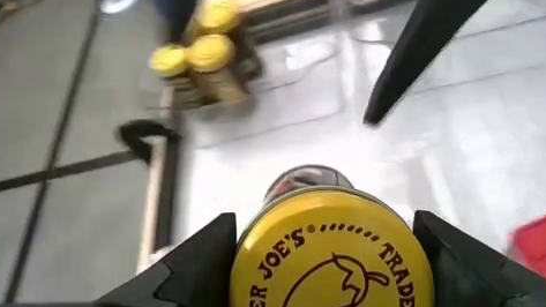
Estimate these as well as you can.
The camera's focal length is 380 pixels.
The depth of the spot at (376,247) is 0.085 m.
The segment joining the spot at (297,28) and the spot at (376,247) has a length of 0.549 m.
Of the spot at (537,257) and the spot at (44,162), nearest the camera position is the spot at (537,257).
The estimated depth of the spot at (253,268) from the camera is 0.087 m.
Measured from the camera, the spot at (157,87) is 0.505 m away.
